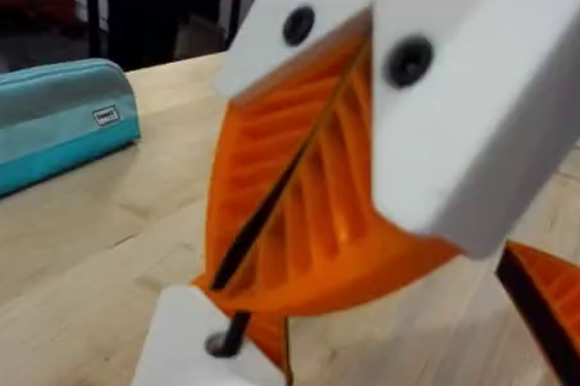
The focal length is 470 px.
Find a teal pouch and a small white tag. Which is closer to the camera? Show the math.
Teal pouch: at (16, 124), depth ≈ 42.3 cm
Small white tag: at (106, 116), depth ≈ 49.3 cm
Depths: 42.3 < 49.3
Closer to the camera: teal pouch
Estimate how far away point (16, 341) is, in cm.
30.8
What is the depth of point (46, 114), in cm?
44.3
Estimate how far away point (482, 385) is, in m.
0.349
